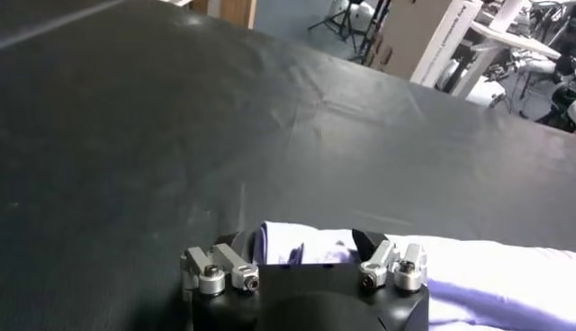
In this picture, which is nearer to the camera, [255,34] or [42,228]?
[42,228]

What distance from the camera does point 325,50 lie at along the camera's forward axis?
2.808 meters

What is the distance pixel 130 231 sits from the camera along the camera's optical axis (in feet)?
0.689

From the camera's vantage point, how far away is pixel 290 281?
6.18 inches

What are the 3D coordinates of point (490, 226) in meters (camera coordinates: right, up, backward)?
(0.219, -0.065, -0.318)

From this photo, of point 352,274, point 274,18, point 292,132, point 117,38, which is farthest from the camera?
point 274,18

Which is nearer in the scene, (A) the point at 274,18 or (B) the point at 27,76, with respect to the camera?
(B) the point at 27,76

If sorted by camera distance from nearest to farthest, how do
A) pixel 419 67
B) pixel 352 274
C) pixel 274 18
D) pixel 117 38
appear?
pixel 352 274 → pixel 117 38 → pixel 419 67 → pixel 274 18

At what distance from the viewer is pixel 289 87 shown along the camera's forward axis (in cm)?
41.9

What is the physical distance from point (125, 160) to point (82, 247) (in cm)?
8.5

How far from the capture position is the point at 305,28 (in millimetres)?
3141

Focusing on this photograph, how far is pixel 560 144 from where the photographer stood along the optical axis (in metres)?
0.532

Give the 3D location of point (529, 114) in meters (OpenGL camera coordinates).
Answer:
(2.429, 0.520, -2.944)

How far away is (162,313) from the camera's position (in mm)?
178

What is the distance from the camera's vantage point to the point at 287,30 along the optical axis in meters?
2.961

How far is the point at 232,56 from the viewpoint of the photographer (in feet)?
1.460

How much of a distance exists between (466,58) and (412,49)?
109.0cm

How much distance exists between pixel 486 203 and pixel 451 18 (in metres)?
1.004

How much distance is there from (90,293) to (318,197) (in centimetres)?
18.8

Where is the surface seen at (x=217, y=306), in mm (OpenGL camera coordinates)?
(-34, -66, -139)

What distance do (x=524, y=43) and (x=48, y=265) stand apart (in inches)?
61.38

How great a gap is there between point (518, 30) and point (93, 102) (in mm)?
1614

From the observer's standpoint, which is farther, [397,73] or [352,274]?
[397,73]
